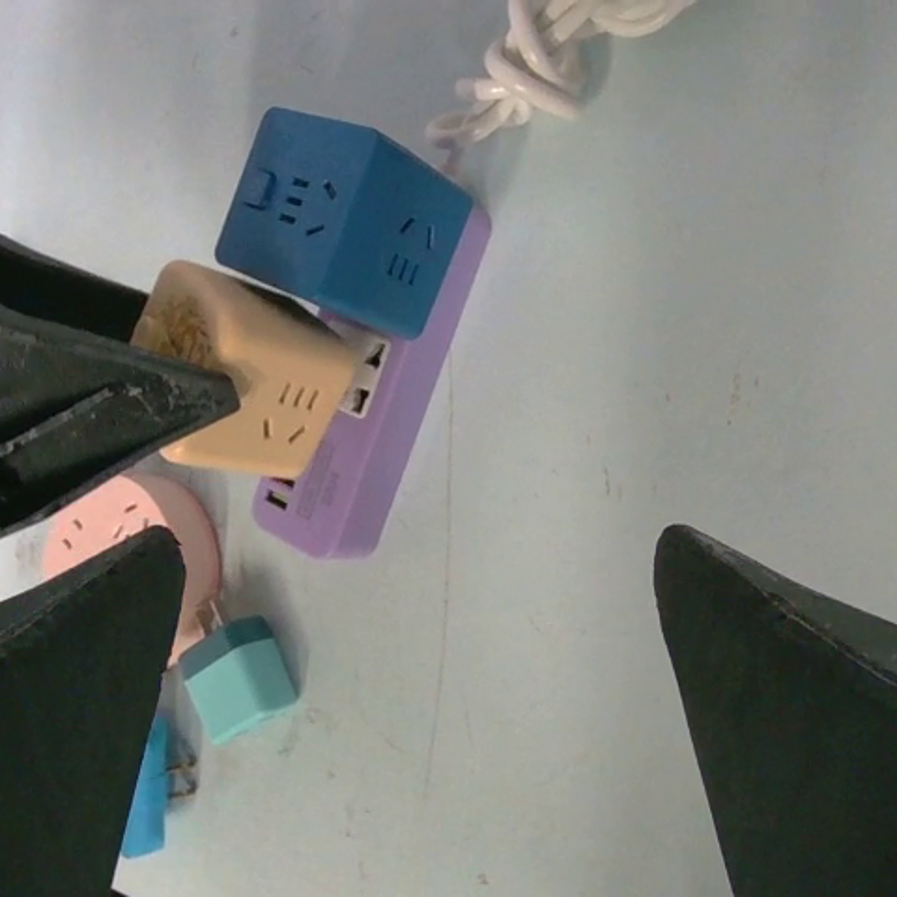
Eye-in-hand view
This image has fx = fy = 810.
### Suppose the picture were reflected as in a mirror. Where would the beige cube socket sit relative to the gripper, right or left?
right

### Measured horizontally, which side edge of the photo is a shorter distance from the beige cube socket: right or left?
left

